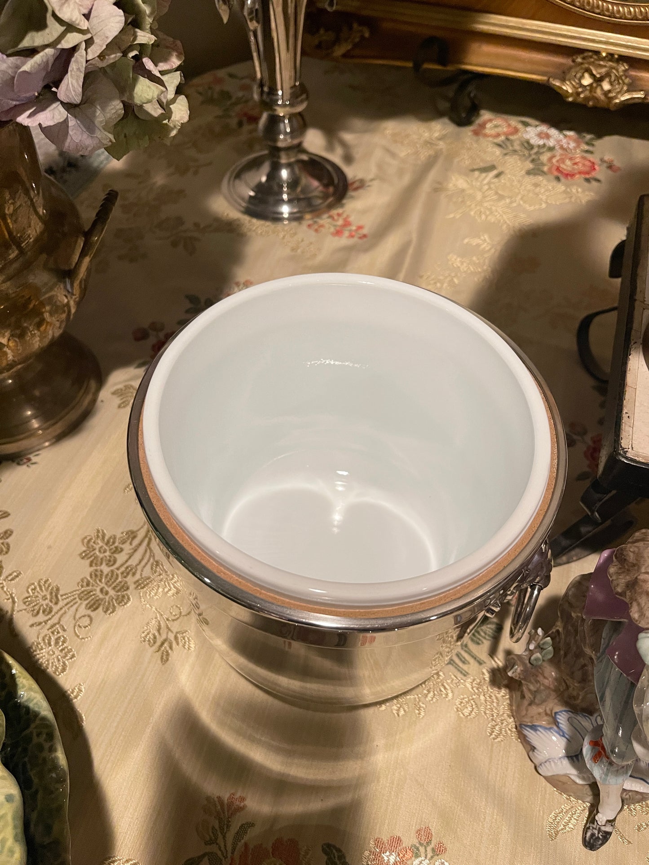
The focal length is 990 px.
### What's the depth to the brass vase handle at pixel <94, 238>? Roughly is fine.
Depth: 17 inches.

### ok so the black metal stand at pixel <457, 78> and the purple dried petal at pixel <73, 77>, which one is further away from the camera in this shot
I'd go with the black metal stand.

